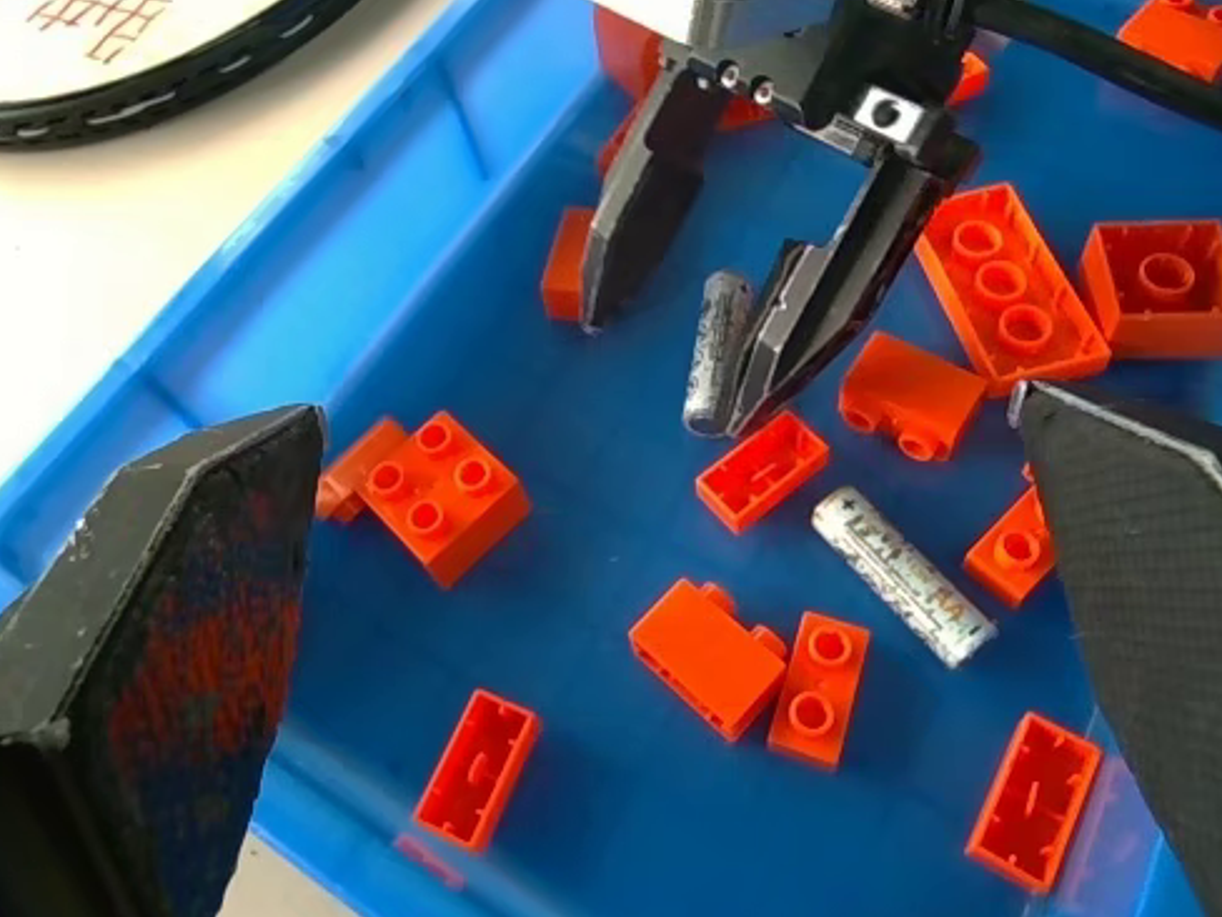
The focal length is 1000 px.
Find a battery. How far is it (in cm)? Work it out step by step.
Pixel: (847, 519)
Edge pixels: (825, 499), (976, 649)
Size in the image = √((976 − 825)² + (649 − 499)²) = 213 px
True size ≈ 4.5 cm
Depth = focal length × true size ÷ size in the image = 1000 × 4.5 ÷ 213 = 21.1 cm
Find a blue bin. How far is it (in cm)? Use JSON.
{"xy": [664, 850], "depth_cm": 20.5}
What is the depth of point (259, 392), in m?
0.256
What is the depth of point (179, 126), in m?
0.376
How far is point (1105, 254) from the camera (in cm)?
25.0
